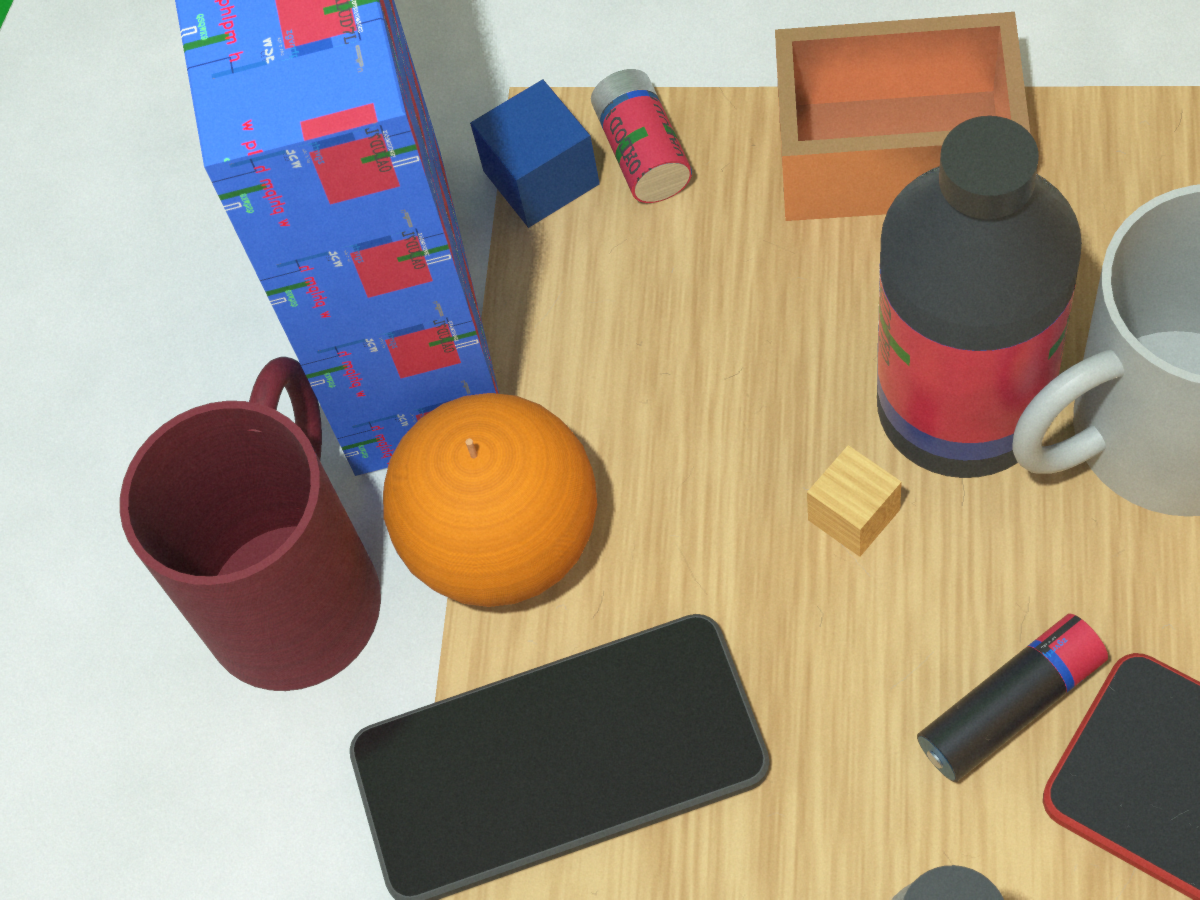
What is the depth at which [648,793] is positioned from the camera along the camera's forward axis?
0.711m

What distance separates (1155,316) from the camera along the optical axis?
30.06 inches

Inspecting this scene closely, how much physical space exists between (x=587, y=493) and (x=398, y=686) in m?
0.103

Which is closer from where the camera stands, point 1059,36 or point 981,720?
point 981,720

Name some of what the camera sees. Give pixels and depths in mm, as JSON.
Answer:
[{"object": "phone", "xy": [557, 759], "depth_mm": 720}]

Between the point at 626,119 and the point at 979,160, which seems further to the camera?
the point at 626,119

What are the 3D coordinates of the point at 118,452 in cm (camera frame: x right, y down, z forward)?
(-19.0, 0.1, 80.7)

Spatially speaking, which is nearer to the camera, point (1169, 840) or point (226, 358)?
point (1169, 840)

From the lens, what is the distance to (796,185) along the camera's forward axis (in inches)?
31.43

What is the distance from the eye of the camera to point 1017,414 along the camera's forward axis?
28.46 inches

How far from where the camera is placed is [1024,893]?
68.9 cm

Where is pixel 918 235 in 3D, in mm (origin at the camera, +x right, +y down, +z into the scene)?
(103, -69, 661)

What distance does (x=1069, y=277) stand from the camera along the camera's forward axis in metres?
0.665

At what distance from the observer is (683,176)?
2.695ft

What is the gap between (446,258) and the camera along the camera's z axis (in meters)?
0.675

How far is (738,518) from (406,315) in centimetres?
15.3

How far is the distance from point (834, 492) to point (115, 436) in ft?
0.941

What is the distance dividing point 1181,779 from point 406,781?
267 mm
